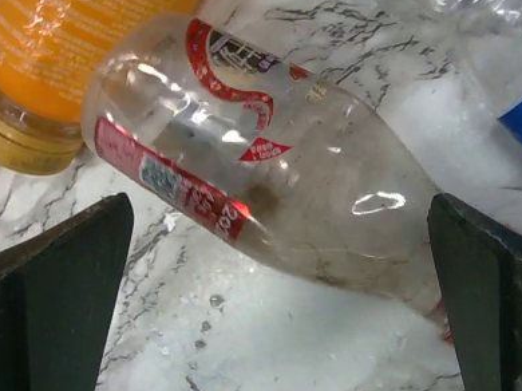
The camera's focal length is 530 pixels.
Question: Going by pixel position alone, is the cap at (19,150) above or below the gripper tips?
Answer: The cap at (19,150) appears above the gripper tips in the picture.

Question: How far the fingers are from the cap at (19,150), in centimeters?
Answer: The cap at (19,150) is 11.5 cm away.

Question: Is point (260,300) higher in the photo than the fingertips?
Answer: No.

